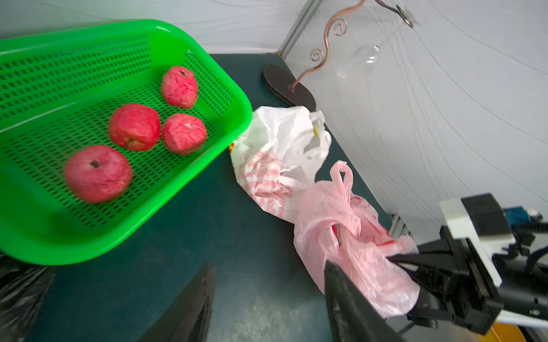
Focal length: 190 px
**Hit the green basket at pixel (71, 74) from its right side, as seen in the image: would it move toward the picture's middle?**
No.

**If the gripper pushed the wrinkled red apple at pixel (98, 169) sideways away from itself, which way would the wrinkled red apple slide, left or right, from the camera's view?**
Left.

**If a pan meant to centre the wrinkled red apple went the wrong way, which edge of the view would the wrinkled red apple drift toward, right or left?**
Left.

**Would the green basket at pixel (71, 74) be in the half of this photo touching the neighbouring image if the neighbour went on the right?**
No.

